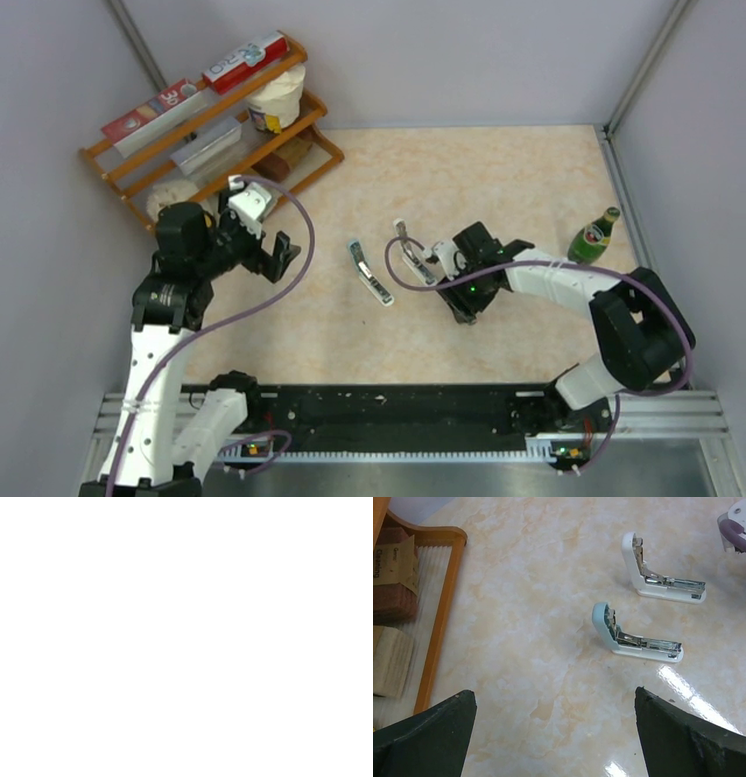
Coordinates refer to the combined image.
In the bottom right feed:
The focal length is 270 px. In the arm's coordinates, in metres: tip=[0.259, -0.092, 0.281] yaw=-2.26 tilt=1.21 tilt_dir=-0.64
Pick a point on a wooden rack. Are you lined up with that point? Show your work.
Wooden rack: at (441, 619)
Where the gripper would land, going straight down: (581, 734)
Offset right in the image ≈ -0.219 m
Offset up in the image ≈ 0.182 m
Image right, in the arm's axes = (cos(yaw), sin(yaw)) = (cos(-2.26), sin(-2.26)) = (-0.636, -0.772)
Image up, in the arm's axes = (-sin(yaw), cos(yaw)) = (0.772, -0.636)
Move = offset right × image right + offset up × image up = -0.219 × (-0.636, -0.772) + 0.182 × (0.772, -0.636) = (0.280, 0.053) m
Goal = tip + move = (0.259, -0.092) + (0.280, 0.053) = (0.539, -0.039) m
Length of the move = √(0.280² + 0.053²) = 0.285 m
Lined up (within 0.02 m)? 0.285 ≥ 0.02, so no
